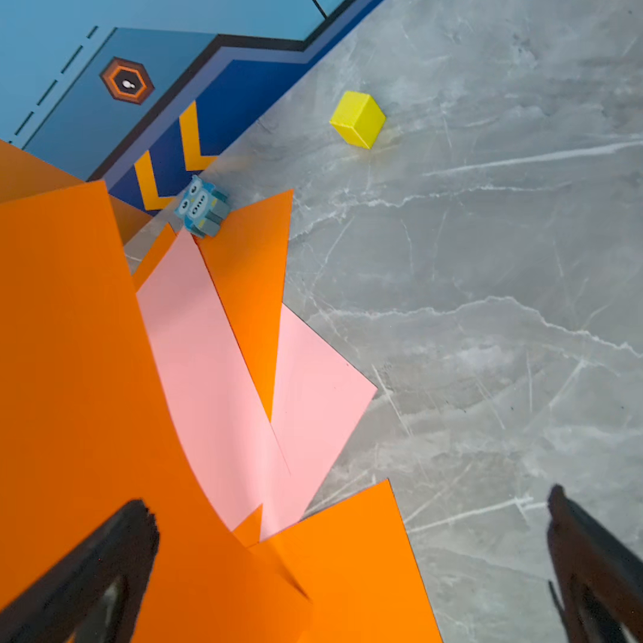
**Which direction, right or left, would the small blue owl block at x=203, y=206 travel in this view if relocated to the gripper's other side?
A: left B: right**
B

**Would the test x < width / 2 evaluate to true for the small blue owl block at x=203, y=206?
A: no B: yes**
B

